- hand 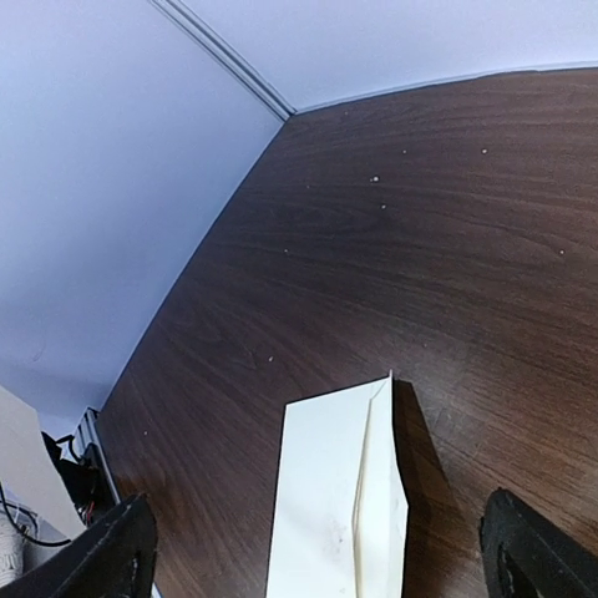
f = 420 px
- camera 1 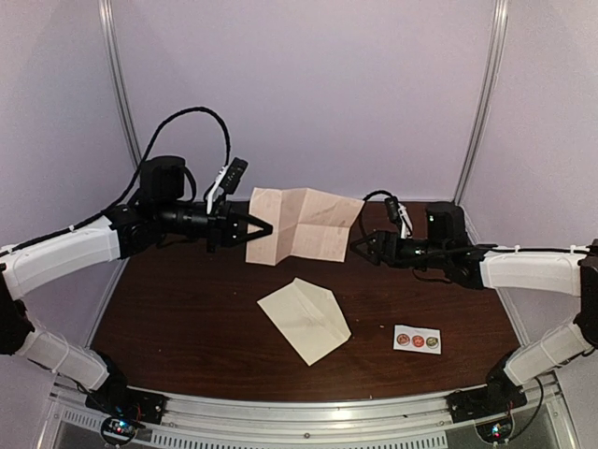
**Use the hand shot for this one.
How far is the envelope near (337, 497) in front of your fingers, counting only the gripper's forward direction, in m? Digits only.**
0.146

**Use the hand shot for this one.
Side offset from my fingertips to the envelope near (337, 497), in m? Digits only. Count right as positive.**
0.016

